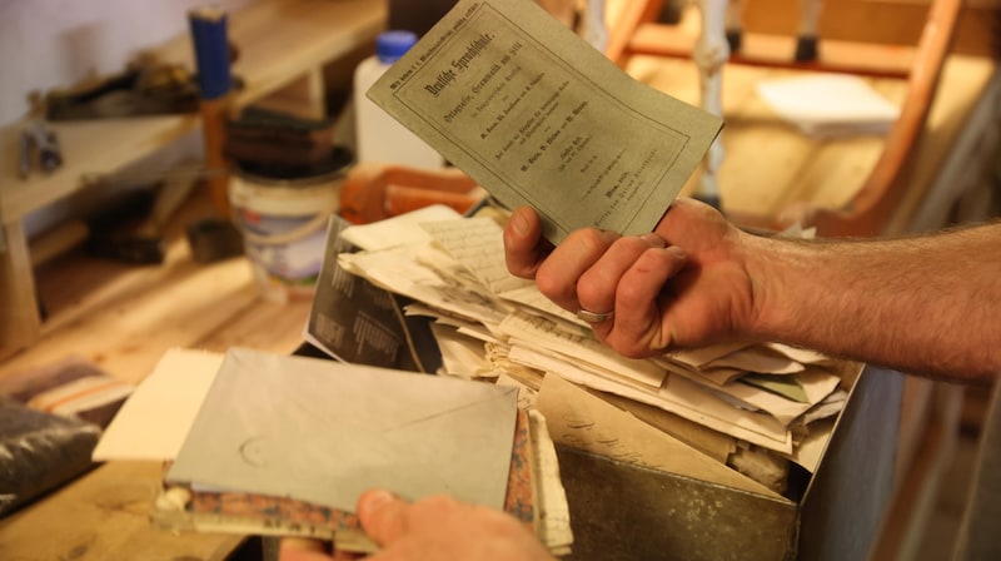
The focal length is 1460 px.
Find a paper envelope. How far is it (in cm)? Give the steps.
Position in the image: (347, 432)
Edges: (192, 427), (512, 440)
Apparent size = sqrt((512 - 192)^2 + (440 - 427)^2) = 320 px
Actual size ≈ 19.7 cm
Depth = focal length * actual size / apparent size = 1460 * 19.7 / 320 = 89.9 cm
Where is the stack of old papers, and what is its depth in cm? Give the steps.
Position in the image: (572, 353)
Edges: (339, 256), (827, 432)
Apparent size = sqrt((827 - 339)^2 + (432 - 256)^2) = 519 px
Actual size ≈ 37.0 cm
Depth = focal length * actual size / apparent size = 1460 * 37.0 / 519 = 104.1 cm
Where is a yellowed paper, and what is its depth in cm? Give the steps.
Position in the image: (627, 437)
Edges: (539, 400), (777, 495)
Apparent size = sqrt((777 - 539)^2 + (495 - 400)^2) = 256 px
Actual size ≈ 17.2 cm
Depth = focal length * actual size / apparent size = 1460 * 17.2 / 256 = 98.1 cm
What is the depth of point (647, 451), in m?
0.98
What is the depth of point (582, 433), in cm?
98.6
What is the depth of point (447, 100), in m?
0.99
